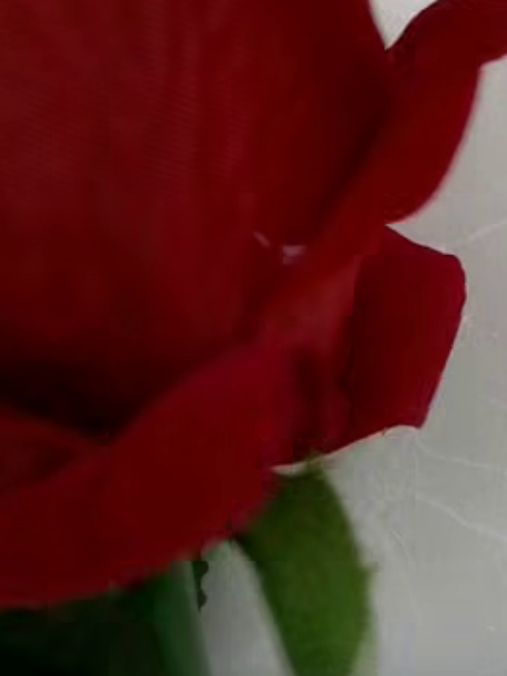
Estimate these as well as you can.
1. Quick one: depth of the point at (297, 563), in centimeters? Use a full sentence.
In camera coordinates, the point at (297, 563) has a depth of 10.7 centimeters.
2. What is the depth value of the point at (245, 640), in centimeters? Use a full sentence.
The point at (245, 640) lies at roughly 10.8 centimeters from the camera.
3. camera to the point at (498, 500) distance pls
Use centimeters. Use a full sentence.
The point at (498, 500) appears at a camera distance of 10.3 centimeters.
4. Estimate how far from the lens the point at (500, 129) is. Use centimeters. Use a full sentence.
From where the picture was taken, the point at (500, 129) is about 10.5 centimeters away.
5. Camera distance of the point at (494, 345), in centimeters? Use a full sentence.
From the viewpoint of this photo, the point at (494, 345) is 10.4 centimeters away.
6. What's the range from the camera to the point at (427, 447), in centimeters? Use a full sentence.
The distance between the lens and the point at (427, 447) is 10.5 centimeters.
